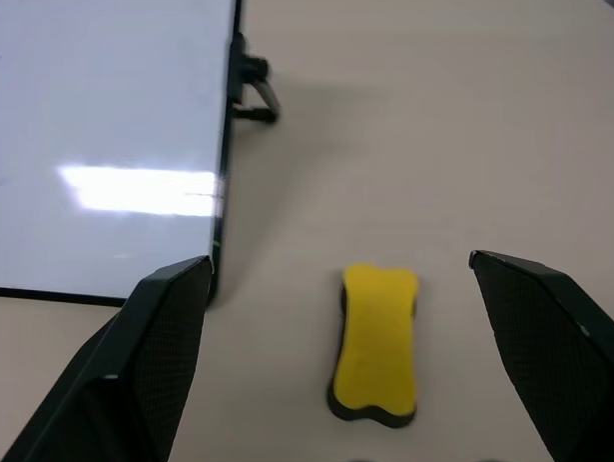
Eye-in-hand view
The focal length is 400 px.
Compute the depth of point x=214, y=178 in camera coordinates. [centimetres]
20.4 centimetres

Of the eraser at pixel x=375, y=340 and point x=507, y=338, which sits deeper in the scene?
The eraser at pixel x=375, y=340

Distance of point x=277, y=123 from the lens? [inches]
11.5 inches

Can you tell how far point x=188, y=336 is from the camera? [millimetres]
84 millimetres

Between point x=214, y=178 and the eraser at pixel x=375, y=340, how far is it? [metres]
0.113 metres

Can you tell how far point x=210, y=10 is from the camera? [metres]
0.211 metres

